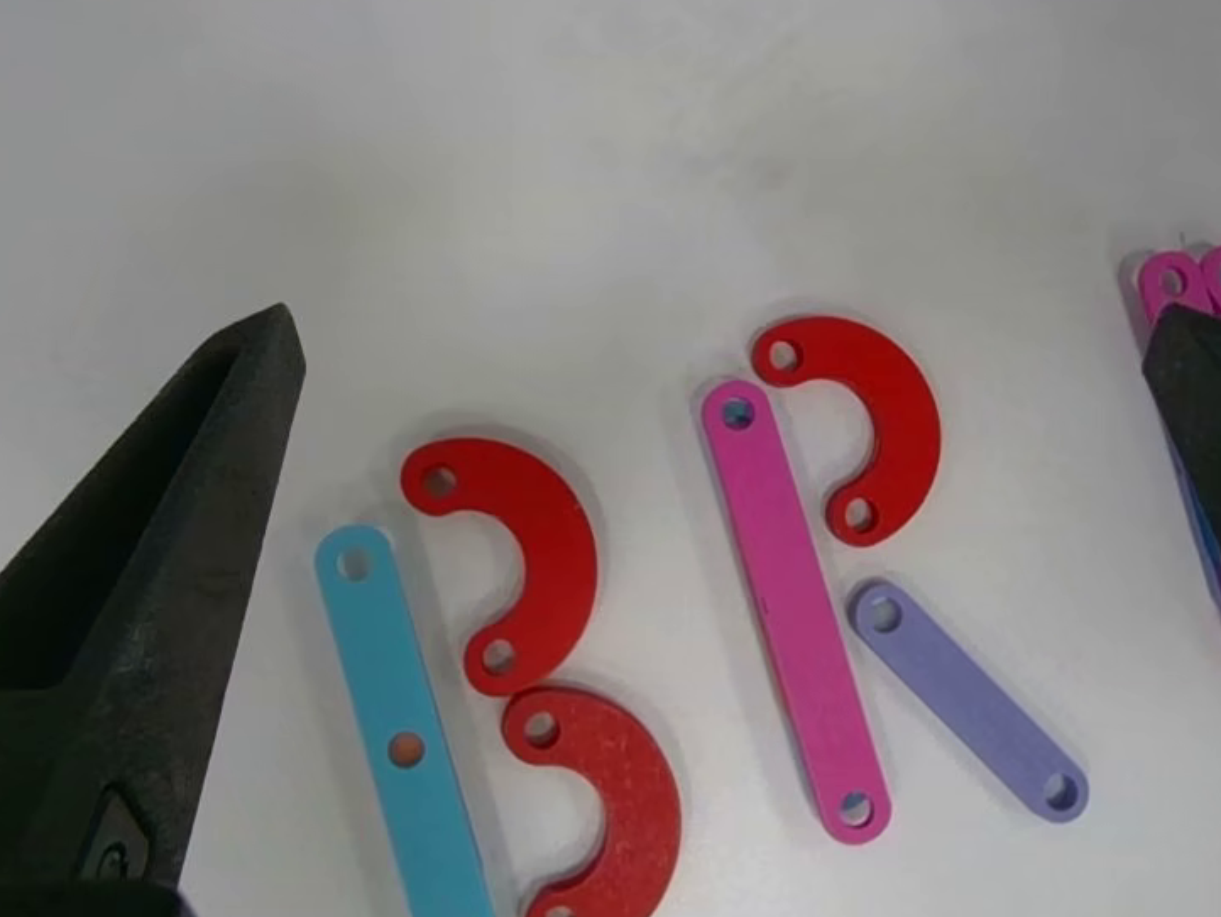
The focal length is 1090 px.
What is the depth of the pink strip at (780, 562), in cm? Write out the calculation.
True size ≈ 13.2 cm
Opposite edges: (727, 381), (862, 841)
Size in the image = √((862 − 727)² + (841 − 381)²) = 479 px
Depth = focal length × true size ÷ size in the image = 1090 × 13.2 ÷ 479 = 30.0 cm
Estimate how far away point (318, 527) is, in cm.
30.1
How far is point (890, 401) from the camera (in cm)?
31.9
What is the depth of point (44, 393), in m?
0.299
